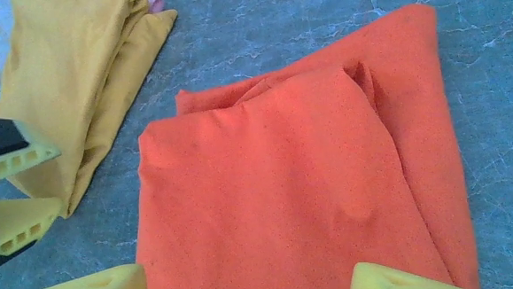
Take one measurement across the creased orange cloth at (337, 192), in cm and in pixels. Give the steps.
True size ≈ 17.5 cm
Edges: (139, 227), (462, 171)
Size in the image = √((462 − 139)² + (227 − 171)²) = 328 px
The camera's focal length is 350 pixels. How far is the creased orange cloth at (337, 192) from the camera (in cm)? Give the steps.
Distance from the camera = focal length × true size ÷ size in the image = 350 × 17.5 ÷ 328 = 18.7 cm
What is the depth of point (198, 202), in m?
0.201
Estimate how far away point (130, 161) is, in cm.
31.8
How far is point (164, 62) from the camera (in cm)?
34.9
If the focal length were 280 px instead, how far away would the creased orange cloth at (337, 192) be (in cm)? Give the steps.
Distance from the camera = focal length × true size ÷ size in the image = 280 × 17.5 ÷ 328 = 14.9 cm
